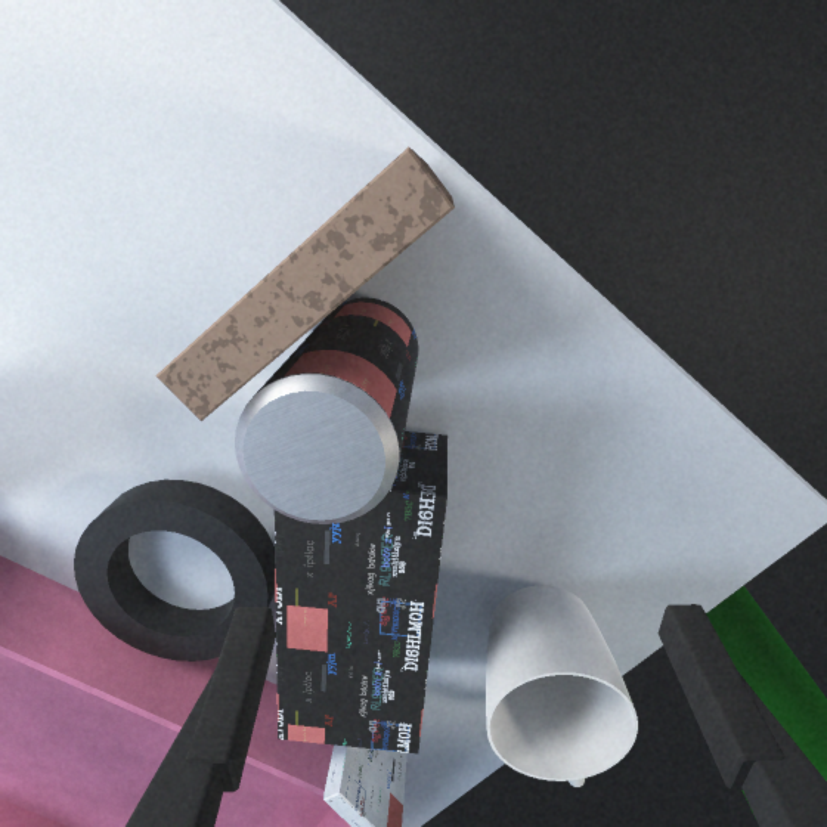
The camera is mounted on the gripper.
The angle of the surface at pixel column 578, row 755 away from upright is 2°.
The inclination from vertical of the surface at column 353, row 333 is 0°.
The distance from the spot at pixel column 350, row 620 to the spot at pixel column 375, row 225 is 20.5 centimeters.
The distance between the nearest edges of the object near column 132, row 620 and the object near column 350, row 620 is 1.7 centimeters.
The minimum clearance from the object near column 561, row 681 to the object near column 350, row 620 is 3.3 centimeters.
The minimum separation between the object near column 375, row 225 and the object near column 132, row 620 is 11.6 centimeters.
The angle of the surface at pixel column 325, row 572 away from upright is 90°.
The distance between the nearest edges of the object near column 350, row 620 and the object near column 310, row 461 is 2.0 centimeters.
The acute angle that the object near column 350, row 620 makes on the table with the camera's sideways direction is 86°.
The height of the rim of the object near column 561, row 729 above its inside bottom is 7.1 centimeters.
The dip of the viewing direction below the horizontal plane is 68°.
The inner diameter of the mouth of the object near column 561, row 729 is 7.3 centimeters.
